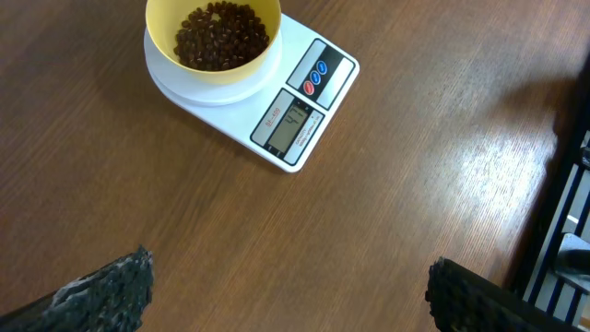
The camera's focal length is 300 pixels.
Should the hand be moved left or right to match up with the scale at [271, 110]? left
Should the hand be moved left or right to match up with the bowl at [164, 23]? left
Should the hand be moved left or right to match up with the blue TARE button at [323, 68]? right
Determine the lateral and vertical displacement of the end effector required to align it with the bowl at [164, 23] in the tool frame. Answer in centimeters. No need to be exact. It's 12 centimeters left and 7 centimeters up in the gripper's frame.
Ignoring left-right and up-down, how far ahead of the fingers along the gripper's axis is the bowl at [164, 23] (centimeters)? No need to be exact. 24 centimeters more.
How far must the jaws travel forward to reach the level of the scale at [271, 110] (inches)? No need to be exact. 9 inches in the pointing direction.
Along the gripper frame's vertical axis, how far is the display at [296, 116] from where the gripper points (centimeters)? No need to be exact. The gripper should go 2 centimeters down.
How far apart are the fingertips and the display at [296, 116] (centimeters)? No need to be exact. Distance is 24 centimeters.
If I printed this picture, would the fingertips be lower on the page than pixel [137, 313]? No.
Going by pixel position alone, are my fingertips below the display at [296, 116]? Yes.
